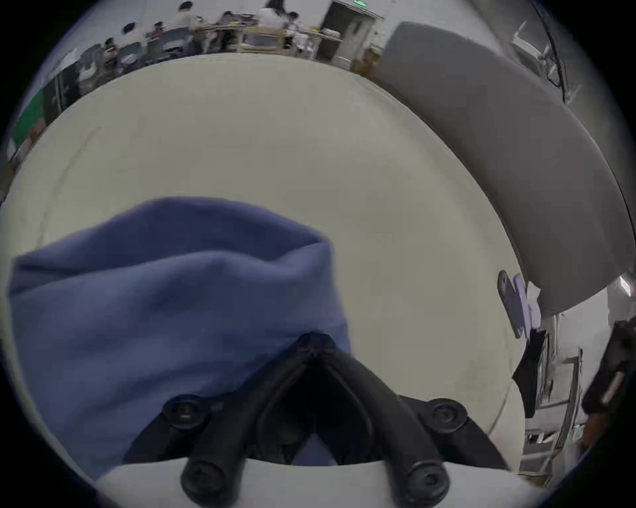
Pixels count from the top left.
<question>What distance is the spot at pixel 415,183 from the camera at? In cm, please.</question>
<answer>~26.1 centimetres</answer>
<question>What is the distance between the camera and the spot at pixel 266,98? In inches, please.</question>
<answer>~10.1 inches</answer>
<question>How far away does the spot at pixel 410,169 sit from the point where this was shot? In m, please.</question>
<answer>~0.279 metres</answer>
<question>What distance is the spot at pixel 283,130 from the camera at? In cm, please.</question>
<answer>~21.8 centimetres</answer>
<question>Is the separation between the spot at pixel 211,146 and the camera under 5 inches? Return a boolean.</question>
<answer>false</answer>
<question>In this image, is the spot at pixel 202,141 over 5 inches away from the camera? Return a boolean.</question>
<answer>true</answer>
